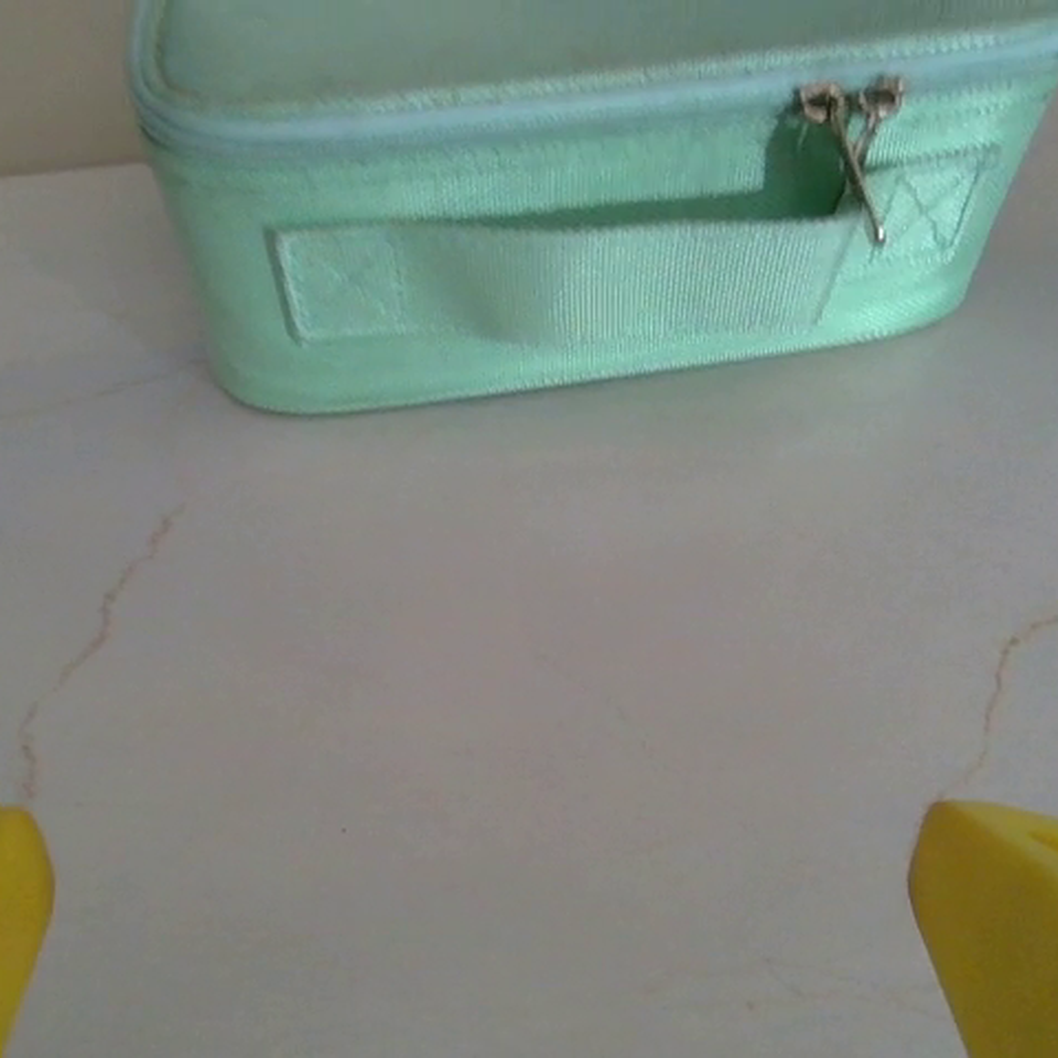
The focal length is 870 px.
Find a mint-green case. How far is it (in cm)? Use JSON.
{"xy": [571, 243], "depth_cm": 20.9}
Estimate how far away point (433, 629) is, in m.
0.21
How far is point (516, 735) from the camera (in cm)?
18.7
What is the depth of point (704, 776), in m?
0.18
